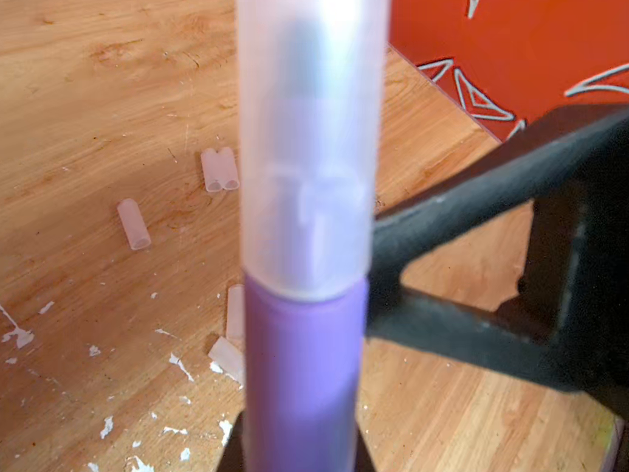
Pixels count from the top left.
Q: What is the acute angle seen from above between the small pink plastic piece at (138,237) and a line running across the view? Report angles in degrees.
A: roughly 55 deg
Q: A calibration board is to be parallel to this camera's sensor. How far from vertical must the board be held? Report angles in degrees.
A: roughly 53 deg
